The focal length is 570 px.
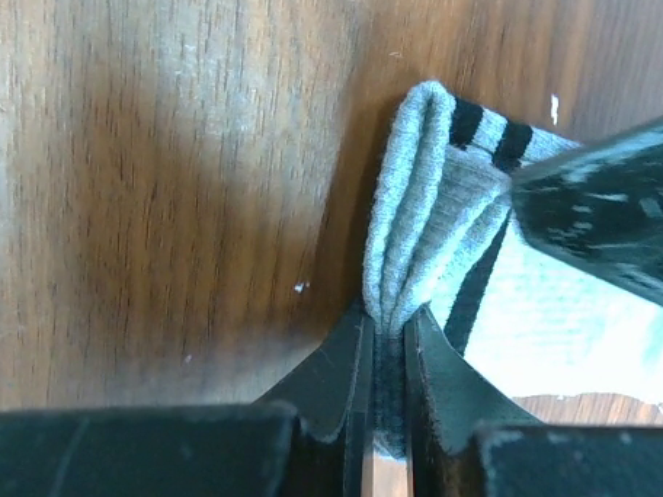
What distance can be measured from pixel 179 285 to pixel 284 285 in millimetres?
25

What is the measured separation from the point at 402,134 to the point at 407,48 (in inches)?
0.80

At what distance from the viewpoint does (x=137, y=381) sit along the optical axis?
0.134 m

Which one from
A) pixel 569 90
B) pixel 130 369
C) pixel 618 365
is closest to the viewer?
pixel 130 369

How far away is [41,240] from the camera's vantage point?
11.5 cm

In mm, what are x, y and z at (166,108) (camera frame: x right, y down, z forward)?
(-32, -28, 116)

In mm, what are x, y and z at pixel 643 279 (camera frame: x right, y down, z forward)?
(53, 5, 92)

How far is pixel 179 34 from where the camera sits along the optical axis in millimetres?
112

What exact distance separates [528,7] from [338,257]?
0.082 metres

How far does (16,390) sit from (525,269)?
13.2cm

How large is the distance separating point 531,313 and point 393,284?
6.3cm

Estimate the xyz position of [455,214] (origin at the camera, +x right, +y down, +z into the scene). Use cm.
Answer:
(3.1, -0.8, 14.0)

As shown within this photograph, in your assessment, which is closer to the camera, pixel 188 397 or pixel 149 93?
pixel 149 93

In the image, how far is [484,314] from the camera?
6.54 inches

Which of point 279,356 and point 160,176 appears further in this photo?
point 279,356

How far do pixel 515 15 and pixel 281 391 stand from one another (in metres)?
0.113

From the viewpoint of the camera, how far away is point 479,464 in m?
0.034

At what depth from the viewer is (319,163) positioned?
0.134 meters

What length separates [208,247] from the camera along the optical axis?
5.11 inches

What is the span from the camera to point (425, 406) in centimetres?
8.1

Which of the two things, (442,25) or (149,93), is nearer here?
(149,93)

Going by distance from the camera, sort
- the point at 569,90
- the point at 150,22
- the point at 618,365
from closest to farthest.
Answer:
the point at 150,22, the point at 569,90, the point at 618,365

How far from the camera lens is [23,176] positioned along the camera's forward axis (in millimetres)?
110
